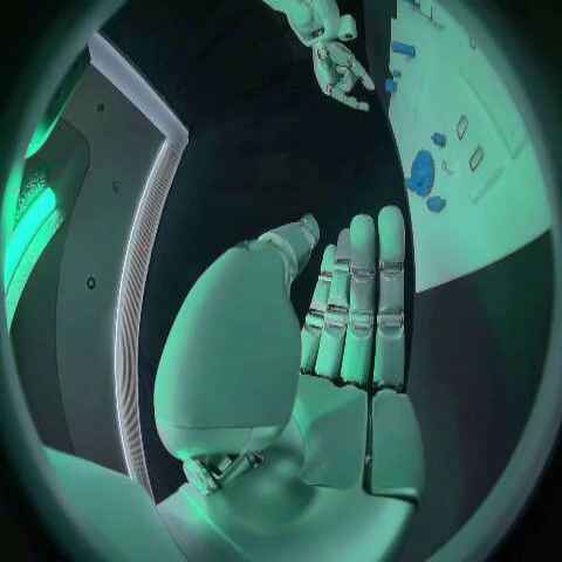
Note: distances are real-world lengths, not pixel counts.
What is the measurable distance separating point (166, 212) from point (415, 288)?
164.3 cm

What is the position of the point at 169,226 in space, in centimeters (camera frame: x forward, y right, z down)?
(107.2, -92.7, -35.7)

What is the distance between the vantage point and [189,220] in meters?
0.973

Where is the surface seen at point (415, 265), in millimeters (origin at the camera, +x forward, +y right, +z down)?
(250, 254, -26)

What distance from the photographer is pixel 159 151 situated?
122.6 cm

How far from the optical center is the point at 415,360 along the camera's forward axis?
0.230m

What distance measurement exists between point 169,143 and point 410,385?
2384mm

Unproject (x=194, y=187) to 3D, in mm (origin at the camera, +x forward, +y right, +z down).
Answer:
(1036, -680, -573)

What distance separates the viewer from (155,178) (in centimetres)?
117.4

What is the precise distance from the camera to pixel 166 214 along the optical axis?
113.2 centimetres

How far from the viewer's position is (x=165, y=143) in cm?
127.4

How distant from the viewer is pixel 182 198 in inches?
42.55

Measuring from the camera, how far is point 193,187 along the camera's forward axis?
3.422 ft

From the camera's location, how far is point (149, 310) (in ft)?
3.191
